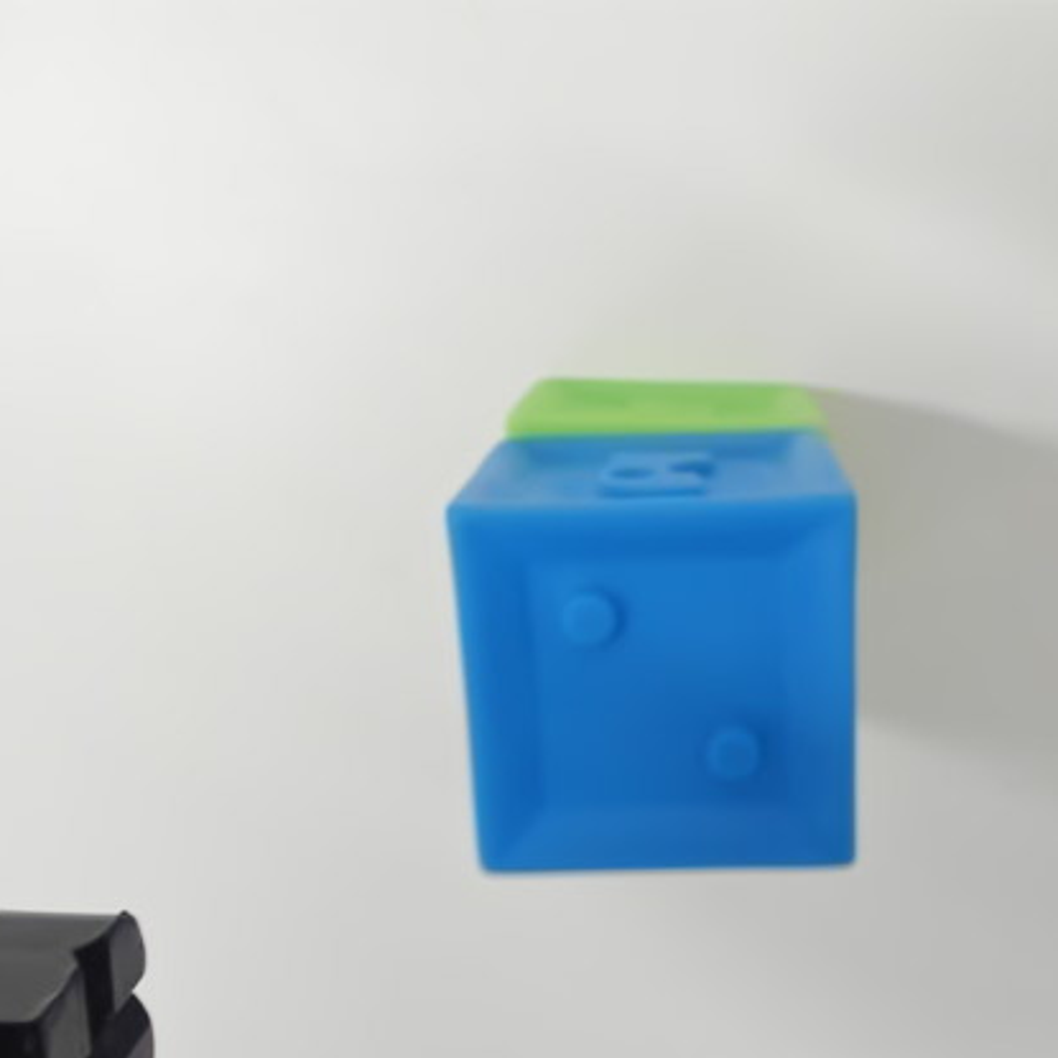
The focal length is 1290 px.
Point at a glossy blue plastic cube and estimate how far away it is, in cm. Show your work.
Location: (656, 585)
Edge pixels: (464, 654), (852, 647)
Span in the image = √((852 − 464)² + (654 − 647)²) = 388 px
True span ≈ 5.2 cm
Distance from the camera = focal length × true span ÷ span in the image = 1290 × 5.2 ÷ 388 = 17.3 cm
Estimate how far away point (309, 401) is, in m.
0.26
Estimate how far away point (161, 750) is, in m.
0.28
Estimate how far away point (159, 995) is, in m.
0.30
